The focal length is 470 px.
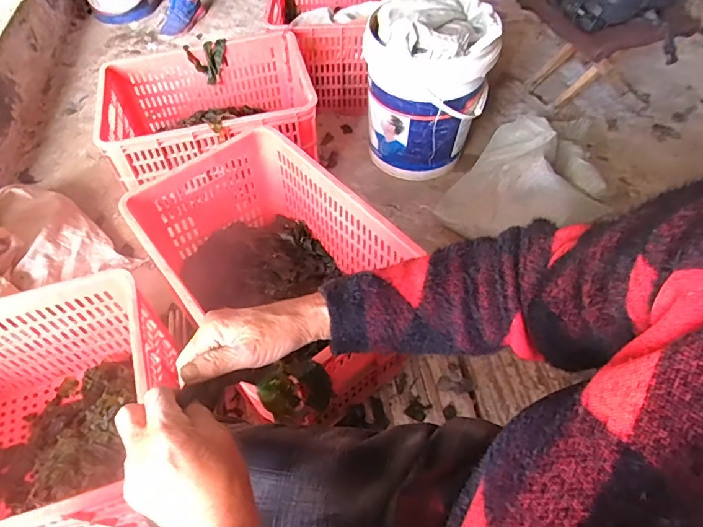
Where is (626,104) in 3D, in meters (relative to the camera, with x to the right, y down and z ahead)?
(0.882, -0.512, 1.607)

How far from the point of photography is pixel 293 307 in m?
0.402

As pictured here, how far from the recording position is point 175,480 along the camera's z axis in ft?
1.013

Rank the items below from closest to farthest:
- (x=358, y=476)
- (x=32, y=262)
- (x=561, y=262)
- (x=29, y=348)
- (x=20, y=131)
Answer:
(x=561, y=262), (x=358, y=476), (x=29, y=348), (x=32, y=262), (x=20, y=131)

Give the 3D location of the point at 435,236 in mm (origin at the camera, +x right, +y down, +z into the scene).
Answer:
(225, -74, 1297)

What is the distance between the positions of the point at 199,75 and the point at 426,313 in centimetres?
120.9

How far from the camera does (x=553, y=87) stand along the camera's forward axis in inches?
66.81

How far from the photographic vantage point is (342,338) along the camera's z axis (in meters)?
0.417

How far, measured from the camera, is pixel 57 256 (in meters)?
1.127

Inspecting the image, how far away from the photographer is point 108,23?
2.038 meters

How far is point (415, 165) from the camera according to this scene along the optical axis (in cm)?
138.4

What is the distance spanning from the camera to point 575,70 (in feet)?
5.744

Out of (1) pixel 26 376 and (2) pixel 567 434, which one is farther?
(1) pixel 26 376

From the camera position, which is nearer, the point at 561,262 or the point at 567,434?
the point at 567,434

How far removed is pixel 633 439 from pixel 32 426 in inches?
40.11

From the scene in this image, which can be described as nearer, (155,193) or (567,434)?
(567,434)

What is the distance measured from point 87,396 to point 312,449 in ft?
2.100

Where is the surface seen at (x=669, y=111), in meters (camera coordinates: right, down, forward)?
(1.017, -0.490, 1.612)

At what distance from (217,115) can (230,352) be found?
3.633 ft

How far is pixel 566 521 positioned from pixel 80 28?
2541mm

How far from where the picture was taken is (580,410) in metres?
0.254

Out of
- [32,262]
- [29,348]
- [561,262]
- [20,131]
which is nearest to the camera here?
[561,262]

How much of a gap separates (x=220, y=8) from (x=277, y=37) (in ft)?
3.325
